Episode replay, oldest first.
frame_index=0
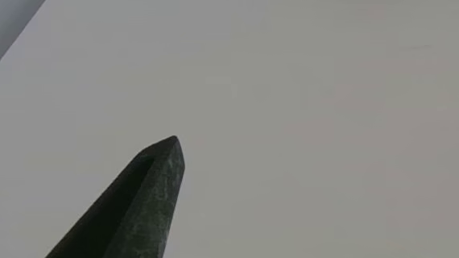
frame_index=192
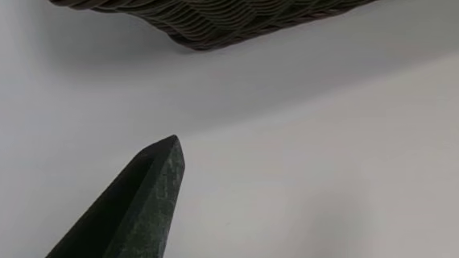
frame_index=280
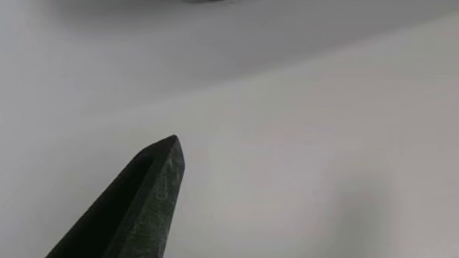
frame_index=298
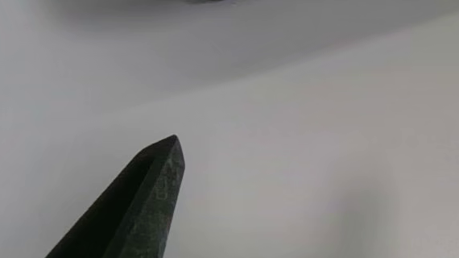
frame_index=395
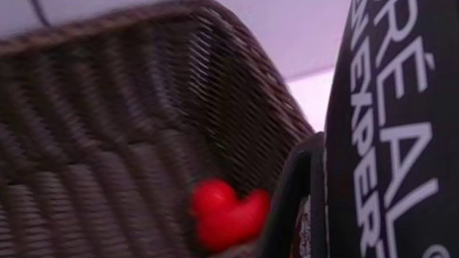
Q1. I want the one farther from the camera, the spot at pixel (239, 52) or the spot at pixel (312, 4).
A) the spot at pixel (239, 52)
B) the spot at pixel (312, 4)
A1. B

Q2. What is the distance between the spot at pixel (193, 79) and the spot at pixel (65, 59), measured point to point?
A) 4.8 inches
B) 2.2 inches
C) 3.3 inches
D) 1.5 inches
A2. C

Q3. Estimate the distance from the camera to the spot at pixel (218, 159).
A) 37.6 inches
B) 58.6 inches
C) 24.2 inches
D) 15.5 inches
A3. D

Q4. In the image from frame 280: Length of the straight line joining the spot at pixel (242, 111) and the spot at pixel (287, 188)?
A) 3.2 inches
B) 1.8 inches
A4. B

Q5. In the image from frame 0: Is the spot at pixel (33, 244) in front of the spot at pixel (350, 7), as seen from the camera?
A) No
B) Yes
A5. B

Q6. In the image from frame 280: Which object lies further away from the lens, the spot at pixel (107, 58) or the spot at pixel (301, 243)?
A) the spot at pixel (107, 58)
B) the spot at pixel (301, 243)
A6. A

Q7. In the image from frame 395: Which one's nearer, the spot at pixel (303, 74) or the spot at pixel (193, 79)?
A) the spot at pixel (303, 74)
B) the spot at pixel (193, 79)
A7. B

